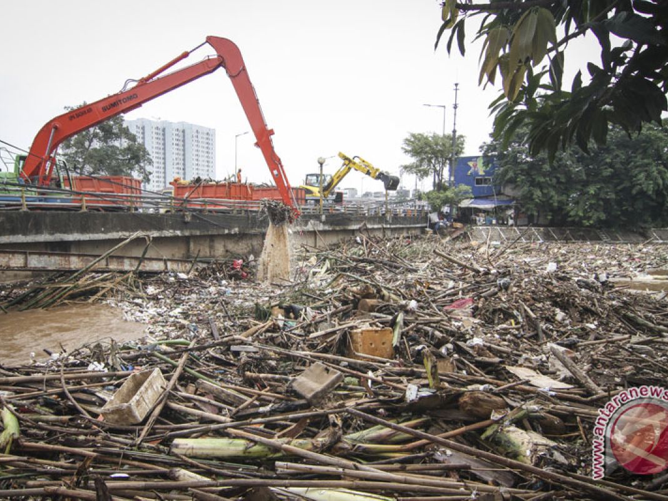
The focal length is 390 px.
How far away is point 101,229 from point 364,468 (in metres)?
9.94

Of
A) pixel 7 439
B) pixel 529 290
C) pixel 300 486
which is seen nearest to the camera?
pixel 300 486

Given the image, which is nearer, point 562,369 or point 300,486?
point 300,486

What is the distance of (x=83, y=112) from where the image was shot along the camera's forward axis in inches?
418

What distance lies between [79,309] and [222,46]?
834cm

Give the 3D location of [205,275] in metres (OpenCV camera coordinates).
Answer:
(-3.80, 0.75, 11.45)

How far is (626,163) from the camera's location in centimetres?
2808

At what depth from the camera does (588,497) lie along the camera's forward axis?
234 cm

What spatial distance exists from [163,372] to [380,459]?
8.17ft

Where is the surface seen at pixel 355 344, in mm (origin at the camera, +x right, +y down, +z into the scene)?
(251, 1067, 4398)

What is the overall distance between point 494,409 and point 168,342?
3874 mm

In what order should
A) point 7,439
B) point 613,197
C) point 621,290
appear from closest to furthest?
point 7,439 < point 621,290 < point 613,197

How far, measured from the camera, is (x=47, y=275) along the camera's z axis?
9167 millimetres

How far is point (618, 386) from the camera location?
391 cm

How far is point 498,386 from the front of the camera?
3713mm

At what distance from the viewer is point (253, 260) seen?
1333 cm

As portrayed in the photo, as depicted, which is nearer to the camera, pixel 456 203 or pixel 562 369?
pixel 562 369

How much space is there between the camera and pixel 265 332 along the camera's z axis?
5.17 m

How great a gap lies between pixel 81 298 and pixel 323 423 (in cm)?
802

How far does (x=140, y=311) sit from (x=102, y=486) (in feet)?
22.4

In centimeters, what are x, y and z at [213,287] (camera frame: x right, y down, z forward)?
(-318, 98, 1018)

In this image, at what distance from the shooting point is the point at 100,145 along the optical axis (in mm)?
26998

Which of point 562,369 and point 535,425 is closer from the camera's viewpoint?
point 535,425
